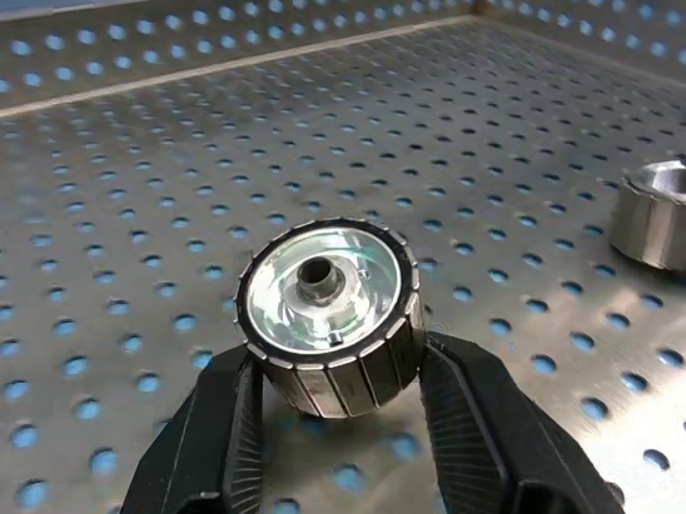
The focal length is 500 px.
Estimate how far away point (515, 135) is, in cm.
22.3
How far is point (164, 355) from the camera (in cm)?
13.2
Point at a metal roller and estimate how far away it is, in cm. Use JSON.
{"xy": [327, 302], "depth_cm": 9.3}
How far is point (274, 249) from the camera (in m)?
0.105
